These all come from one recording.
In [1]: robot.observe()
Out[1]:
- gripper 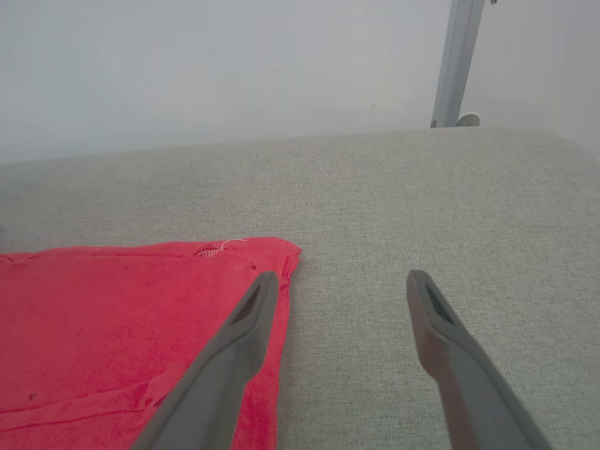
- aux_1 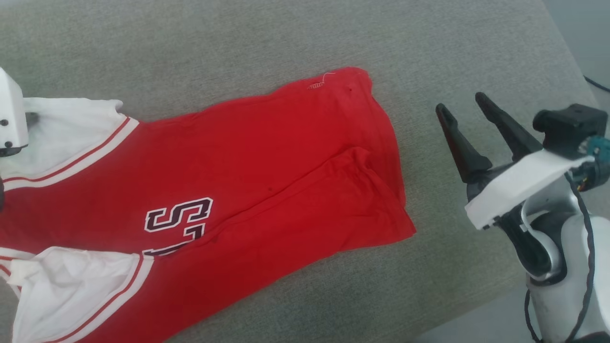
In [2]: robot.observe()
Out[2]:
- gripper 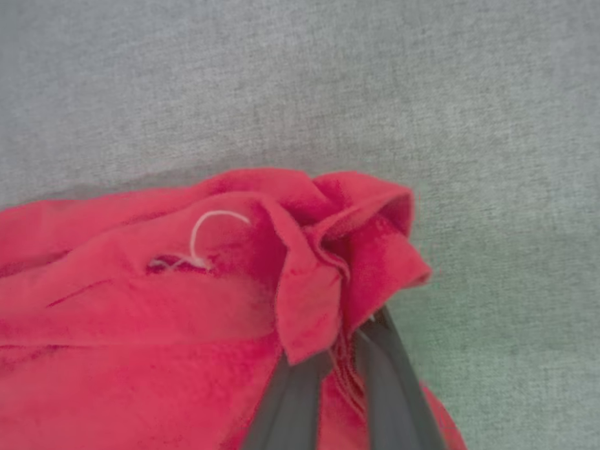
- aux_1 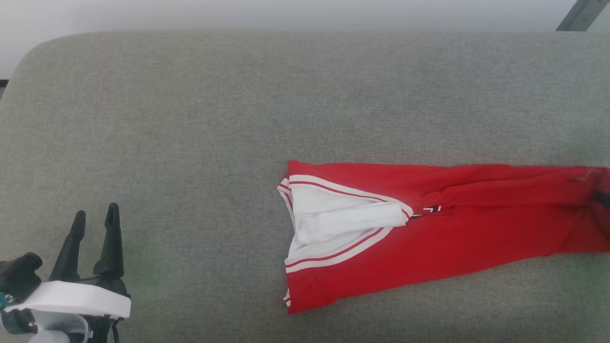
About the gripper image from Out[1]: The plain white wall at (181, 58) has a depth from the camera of 48.4 centimeters.
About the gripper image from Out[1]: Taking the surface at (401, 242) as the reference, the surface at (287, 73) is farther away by 24.7 centimeters.
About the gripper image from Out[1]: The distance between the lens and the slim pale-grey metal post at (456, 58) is 51.4 centimeters.
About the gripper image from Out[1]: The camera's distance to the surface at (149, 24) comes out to 45.1 centimeters.
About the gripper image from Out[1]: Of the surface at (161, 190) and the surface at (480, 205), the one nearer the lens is the surface at (480, 205).
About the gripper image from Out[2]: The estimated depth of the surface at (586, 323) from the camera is 10.0 centimeters.
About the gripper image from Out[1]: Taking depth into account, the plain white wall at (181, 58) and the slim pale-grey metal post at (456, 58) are 44.0 centimeters apart.
